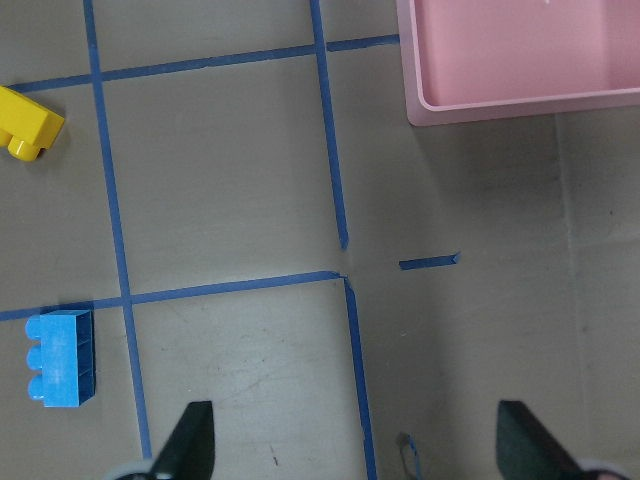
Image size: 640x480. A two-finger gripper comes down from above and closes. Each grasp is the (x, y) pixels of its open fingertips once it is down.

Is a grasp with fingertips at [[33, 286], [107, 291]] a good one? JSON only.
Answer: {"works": false, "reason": "misses"}

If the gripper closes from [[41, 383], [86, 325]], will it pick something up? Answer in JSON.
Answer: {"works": false, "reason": "too_narrow"}

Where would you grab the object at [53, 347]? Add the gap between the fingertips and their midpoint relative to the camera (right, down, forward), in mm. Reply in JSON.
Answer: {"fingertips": [[24, 338], [101, 345]], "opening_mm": 84, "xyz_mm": [-278, 107, 496]}

